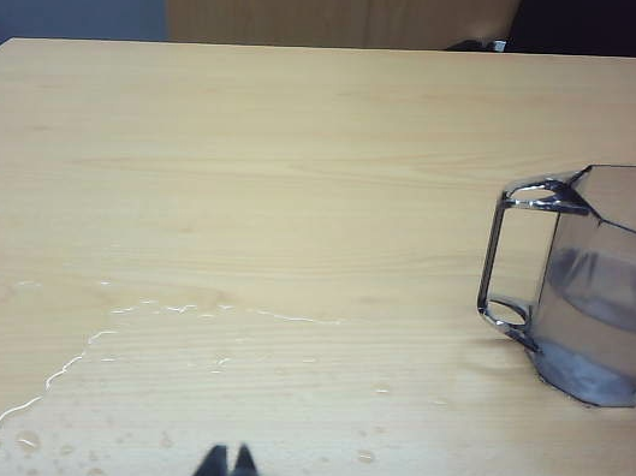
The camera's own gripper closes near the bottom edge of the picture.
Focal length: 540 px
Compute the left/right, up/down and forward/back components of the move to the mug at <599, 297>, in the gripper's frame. 5.9 inches right, 2.3 inches down, 5.6 inches forward
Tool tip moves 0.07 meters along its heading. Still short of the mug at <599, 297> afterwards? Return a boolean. True
